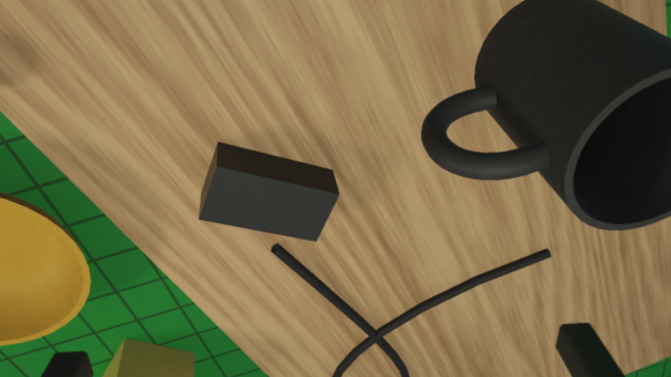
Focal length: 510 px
**Question:** Hey, is the hand aimed at the block at <267, 193> to within about 0.016 meters? (yes/no)
**Answer:** No

**Question:** Is the cube at <148, 375> positioned to the left or right of the gripper in this frame?
**Answer:** Left

**Question:** Gripper-frame vertical error to the cube at <148, 375>, in meters? No need to be exact.
**Answer:** 0.13 meters down

